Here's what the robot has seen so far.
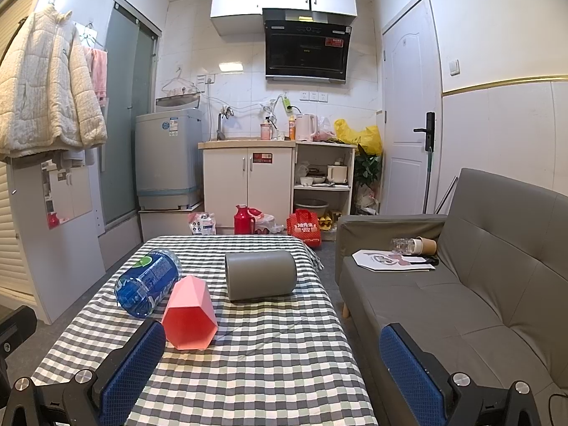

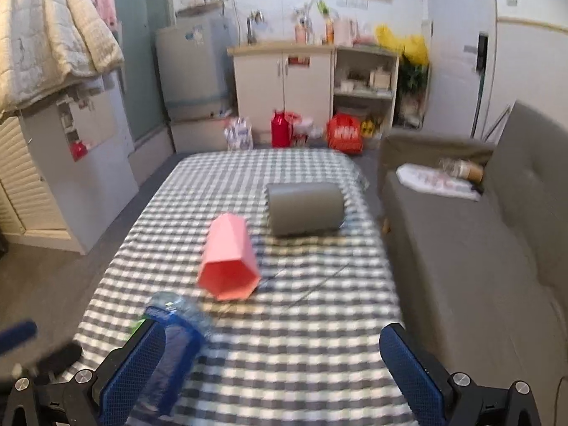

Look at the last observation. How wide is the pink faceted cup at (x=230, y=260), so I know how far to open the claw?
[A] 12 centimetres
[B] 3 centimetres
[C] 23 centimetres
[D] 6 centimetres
[D]
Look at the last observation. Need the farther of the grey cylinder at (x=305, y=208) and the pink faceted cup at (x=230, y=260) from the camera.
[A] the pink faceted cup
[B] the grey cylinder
[B]
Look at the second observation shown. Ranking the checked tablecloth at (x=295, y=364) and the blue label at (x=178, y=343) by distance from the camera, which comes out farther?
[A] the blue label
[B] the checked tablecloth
[B]
